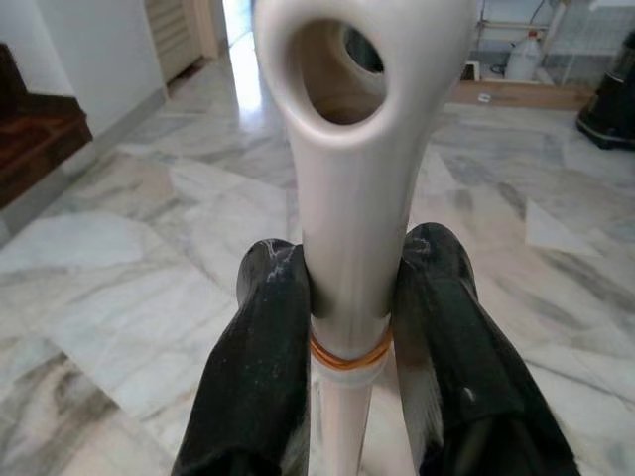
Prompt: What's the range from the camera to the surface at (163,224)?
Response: Approximately 131.3 centimetres

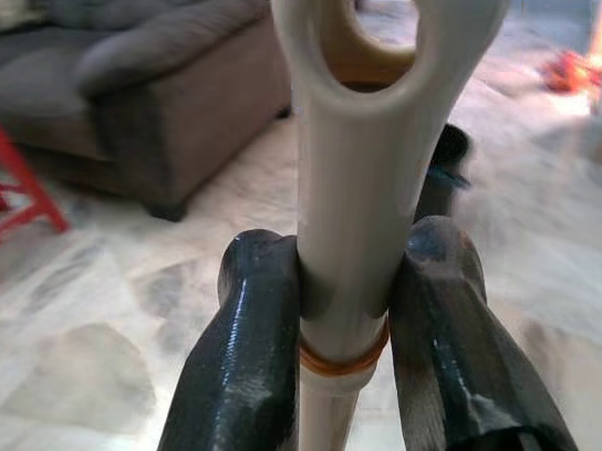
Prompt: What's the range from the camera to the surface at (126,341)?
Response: Approximately 108.0 centimetres

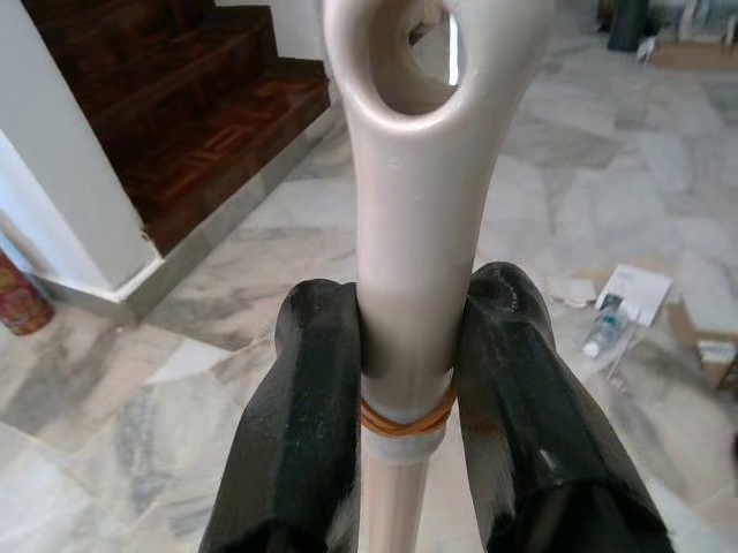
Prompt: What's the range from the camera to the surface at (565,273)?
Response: Approximately 113.4 centimetres

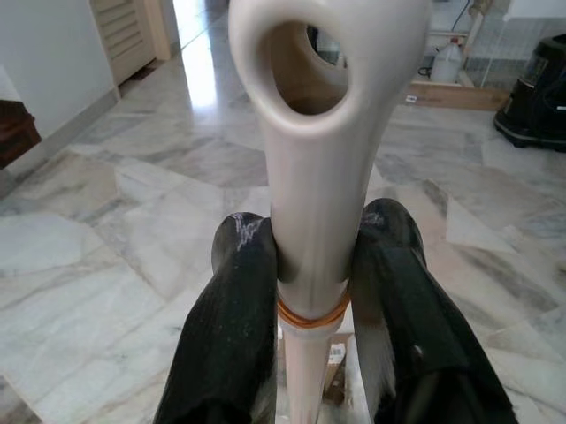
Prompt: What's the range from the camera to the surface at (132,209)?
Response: Approximately 128.2 centimetres

